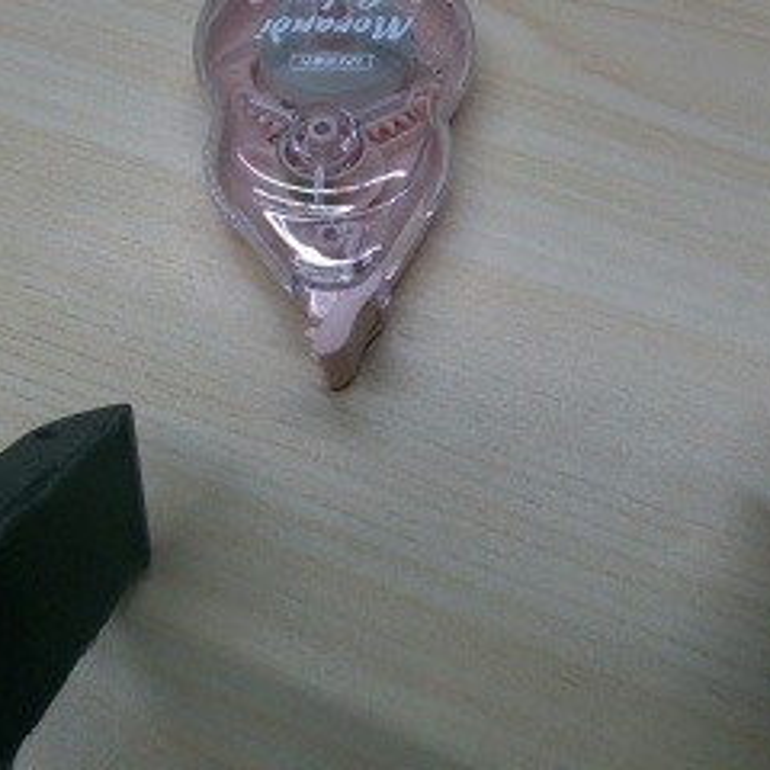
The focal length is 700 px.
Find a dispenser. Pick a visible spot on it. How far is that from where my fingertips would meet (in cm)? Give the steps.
Where the fingertips would meet: at (471, 425), depth: about 11.2 cm
Dispenser: at (328, 162), depth: about 11.8 cm
Forward = object depth - fingertip depth = 11.8 - 11.2 = 0.6 cm
Right of the fingertips: about -2.4 cm
Down from the fingertips: about -4.4 cm
Straight-line distance = sqrt(forward^2 + right^2 + down^2) = sqrt(0.6^2 + (-2.4)^2 + (-4.4)^2) = 5.0 cm
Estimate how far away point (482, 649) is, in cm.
9.5
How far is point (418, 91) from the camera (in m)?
0.127
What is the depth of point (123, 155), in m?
0.133
